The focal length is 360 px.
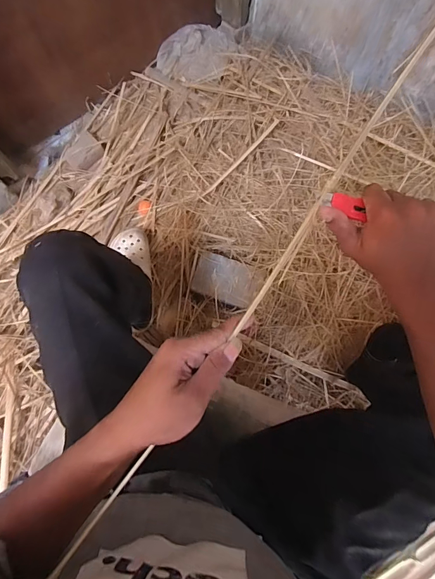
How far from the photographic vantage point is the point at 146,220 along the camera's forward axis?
3.128 ft

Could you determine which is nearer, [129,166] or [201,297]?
[201,297]

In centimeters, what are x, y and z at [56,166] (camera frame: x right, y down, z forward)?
(-46.9, -36.2, 99.4)

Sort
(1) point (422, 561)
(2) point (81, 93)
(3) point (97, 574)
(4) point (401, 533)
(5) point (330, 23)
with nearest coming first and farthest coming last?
(3) point (97, 574), (4) point (401, 533), (1) point (422, 561), (5) point (330, 23), (2) point (81, 93)

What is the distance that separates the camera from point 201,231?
930 millimetres

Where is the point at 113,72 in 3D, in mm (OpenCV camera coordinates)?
(-310, -649, 990)

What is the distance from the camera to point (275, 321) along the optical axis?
0.84 meters

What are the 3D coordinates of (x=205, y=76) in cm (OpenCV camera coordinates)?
(-3.9, -66.9, 104.9)

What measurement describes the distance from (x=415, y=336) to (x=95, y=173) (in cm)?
91.4

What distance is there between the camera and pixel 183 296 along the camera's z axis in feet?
2.93

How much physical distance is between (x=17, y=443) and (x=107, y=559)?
58.7 centimetres

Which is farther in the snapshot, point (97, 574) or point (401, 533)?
point (401, 533)

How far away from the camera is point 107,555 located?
0.36 m

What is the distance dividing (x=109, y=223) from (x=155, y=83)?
492 millimetres

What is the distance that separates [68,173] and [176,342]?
34.25 inches

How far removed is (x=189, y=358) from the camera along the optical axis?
31.3 centimetres

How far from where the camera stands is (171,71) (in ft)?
3.46

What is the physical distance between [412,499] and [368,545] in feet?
0.27

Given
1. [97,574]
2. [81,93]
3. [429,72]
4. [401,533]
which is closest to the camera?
[97,574]

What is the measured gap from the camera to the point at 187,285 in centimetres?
90.0

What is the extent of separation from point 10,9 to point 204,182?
0.56m

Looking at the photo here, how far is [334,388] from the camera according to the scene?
828 millimetres

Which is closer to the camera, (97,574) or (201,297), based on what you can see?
(97,574)
